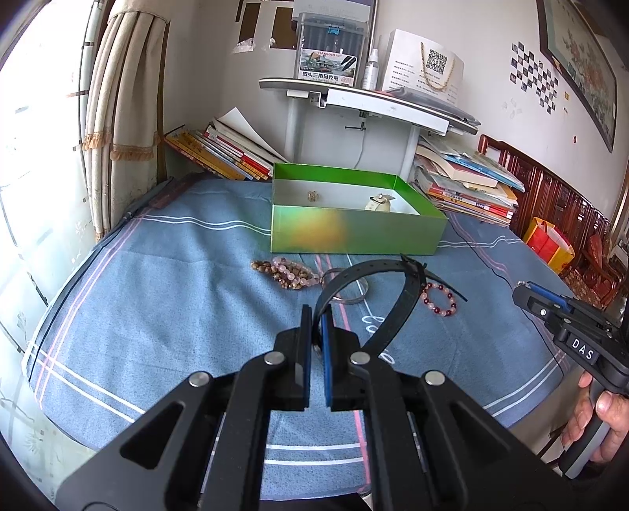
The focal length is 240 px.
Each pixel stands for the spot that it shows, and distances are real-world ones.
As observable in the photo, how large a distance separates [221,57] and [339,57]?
13.15 inches

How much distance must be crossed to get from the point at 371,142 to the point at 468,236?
39.4cm

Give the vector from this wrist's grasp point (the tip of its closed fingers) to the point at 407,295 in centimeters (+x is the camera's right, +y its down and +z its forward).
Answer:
(5.1, -1.0, -0.7)

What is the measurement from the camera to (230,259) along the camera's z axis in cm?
31.2

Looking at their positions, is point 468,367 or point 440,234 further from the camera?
point 440,234

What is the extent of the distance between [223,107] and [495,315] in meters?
0.776

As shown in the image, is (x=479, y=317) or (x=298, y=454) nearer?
(x=298, y=454)

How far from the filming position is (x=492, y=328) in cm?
25.4

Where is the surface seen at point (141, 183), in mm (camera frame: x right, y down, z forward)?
(-337, -129, 373)

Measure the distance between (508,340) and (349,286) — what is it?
24.6cm

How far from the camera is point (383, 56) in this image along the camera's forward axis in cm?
45.4

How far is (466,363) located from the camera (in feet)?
0.690

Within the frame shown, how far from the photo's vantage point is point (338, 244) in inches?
13.49

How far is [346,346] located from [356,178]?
459mm

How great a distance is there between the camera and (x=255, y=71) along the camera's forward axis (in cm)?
51.4

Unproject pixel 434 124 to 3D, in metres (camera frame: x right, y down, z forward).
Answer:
(0.232, -0.239, 0.379)

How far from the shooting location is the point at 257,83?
1.762ft

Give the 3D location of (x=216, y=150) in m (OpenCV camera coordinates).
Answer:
(-0.224, -0.228, 0.492)

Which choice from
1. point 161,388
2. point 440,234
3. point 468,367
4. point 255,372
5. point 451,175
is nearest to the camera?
point 255,372

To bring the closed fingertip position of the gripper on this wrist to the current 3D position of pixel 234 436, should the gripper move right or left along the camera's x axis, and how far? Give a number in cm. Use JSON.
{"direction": "left", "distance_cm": 1.9}

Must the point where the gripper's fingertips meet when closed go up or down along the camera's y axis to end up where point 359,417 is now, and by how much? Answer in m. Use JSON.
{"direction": "down", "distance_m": 0.105}

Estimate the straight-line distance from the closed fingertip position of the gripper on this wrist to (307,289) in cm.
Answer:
15.7

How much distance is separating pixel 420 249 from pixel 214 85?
0.657 m

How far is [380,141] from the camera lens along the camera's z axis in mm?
667

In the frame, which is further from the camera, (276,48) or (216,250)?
(276,48)

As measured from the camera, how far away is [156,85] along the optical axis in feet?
0.983

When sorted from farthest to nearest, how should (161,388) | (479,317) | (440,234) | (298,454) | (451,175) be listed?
(451,175), (440,234), (479,317), (161,388), (298,454)
